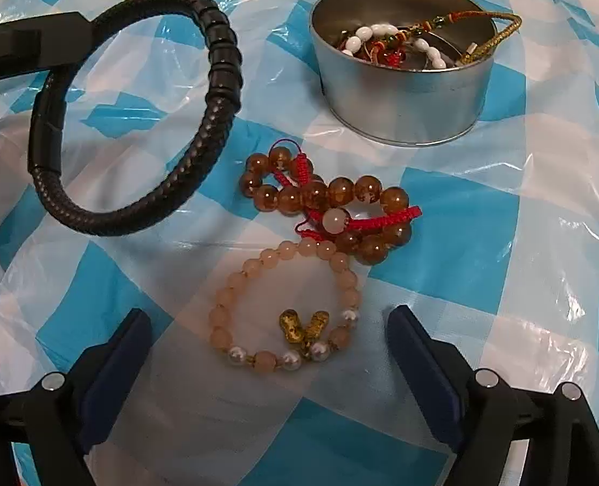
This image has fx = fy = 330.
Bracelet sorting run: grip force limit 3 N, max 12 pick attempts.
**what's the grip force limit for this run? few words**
3 N

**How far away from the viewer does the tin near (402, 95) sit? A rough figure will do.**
130 mm

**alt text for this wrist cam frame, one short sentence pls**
Beaded bracelets, a black braided band and a round metal tin on a checked plastic sheet, seen between two gripper fingers.

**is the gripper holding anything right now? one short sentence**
No, there's nothing between the gripper's fingers that it's gripping.

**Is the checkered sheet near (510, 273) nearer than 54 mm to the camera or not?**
No

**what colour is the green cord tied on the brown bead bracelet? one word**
Red

